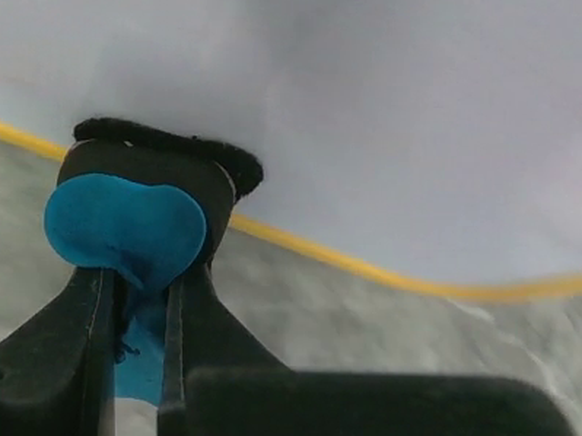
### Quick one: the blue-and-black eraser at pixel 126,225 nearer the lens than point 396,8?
Yes.

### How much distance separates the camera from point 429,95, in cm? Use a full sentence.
The range from the camera to point 429,95 is 16.0 centimetres.

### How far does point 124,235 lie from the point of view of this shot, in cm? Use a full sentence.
The range from the camera to point 124,235 is 11.5 centimetres.

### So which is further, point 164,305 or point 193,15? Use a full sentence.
Looking at point 164,305 and point 193,15, the one further back is point 193,15.

